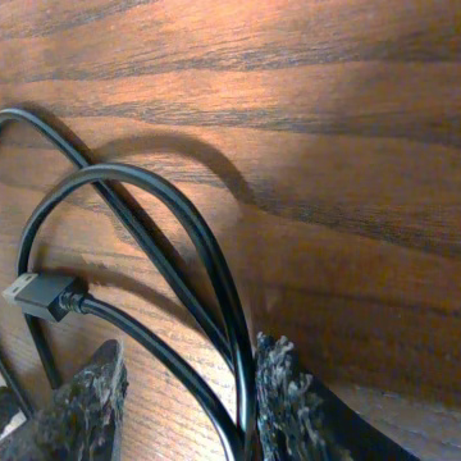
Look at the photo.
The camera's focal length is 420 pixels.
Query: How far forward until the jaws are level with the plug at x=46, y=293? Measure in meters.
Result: 0.040 meters
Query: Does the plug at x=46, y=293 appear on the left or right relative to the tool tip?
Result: left
